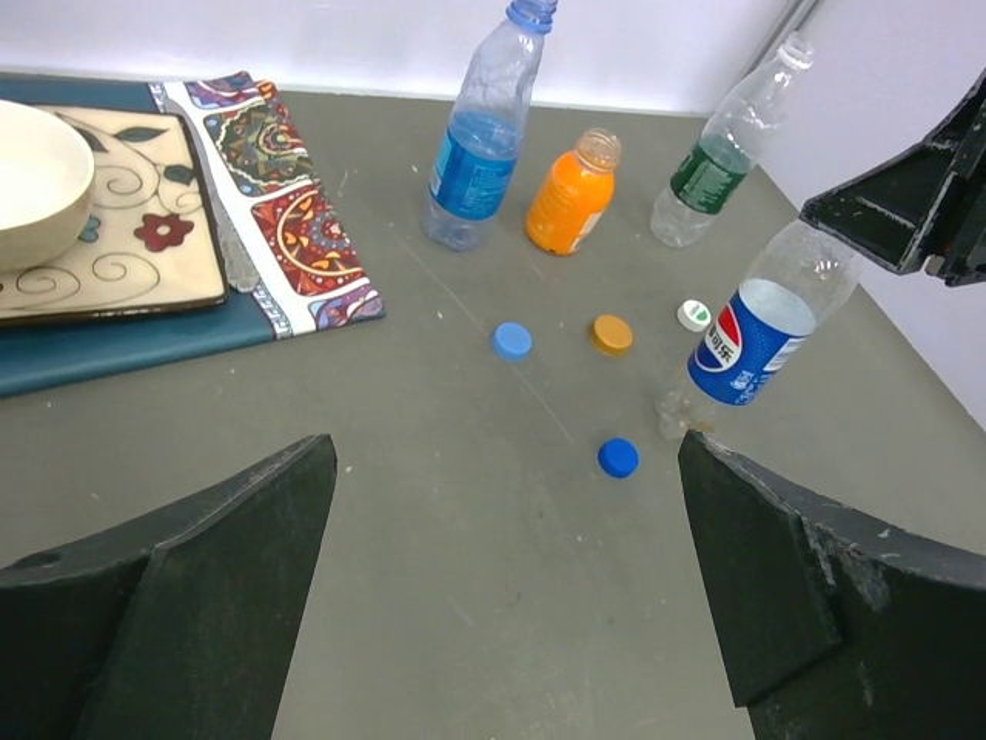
Determine the left-right offset of the orange bottle from the fingertips. Use millimeters. Roughly is fine. Count left as positive. -61
How far from the tips of my gripper is the blue cap located at <618, 455> in millimeters? Roughly is fine. 338
